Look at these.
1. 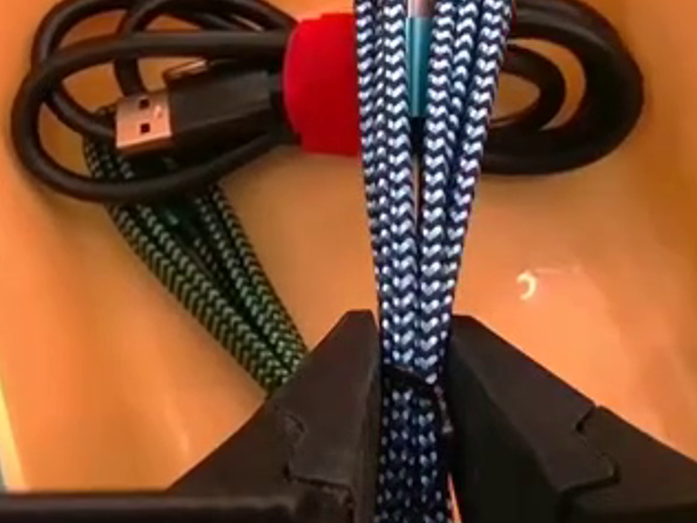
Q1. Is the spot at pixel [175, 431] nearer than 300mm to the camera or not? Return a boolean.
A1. True

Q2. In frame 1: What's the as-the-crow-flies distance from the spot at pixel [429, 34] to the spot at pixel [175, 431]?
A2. 100mm.

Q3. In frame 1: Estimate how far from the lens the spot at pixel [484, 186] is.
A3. 166mm.

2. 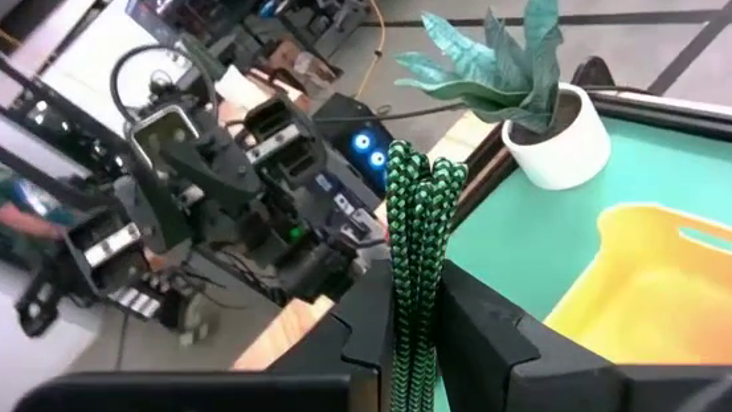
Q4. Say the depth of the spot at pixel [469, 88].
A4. 395mm.

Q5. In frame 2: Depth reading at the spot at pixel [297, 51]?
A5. 4165mm.

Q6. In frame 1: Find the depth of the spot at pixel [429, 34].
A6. 112mm.

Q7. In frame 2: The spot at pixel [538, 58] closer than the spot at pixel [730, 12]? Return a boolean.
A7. True

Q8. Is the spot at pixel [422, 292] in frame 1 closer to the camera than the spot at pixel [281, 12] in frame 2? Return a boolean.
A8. True

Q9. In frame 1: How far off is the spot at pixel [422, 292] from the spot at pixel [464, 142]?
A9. 24mm.

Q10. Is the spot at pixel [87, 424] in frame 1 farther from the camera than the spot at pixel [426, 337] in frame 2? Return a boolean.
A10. True

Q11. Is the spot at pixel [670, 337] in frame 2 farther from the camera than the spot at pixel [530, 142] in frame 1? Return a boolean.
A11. True

